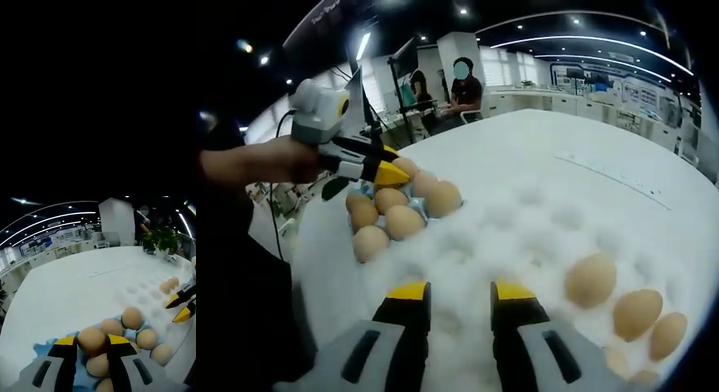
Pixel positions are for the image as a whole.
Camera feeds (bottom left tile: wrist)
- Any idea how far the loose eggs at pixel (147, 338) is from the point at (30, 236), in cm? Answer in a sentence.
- A straight line from the loose eggs at pixel (147, 338) to the point at (30, 236) would be 588.9 centimetres long.
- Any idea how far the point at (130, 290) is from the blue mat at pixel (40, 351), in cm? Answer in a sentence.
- A straight line from the point at (130, 290) to the blue mat at pixel (40, 351) would be 27.4 centimetres long.
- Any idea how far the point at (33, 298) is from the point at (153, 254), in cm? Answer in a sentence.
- A straight line from the point at (33, 298) to the point at (153, 254) would be 106.4 centimetres long.
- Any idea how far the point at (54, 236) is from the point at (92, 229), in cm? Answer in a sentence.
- A straight line from the point at (54, 236) to the point at (92, 229) would be 210.9 centimetres long.
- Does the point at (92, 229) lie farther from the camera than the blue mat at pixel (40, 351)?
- yes
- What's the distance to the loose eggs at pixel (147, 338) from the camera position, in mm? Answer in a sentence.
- The camera sees the loose eggs at pixel (147, 338) at a depth of 109 millimetres.
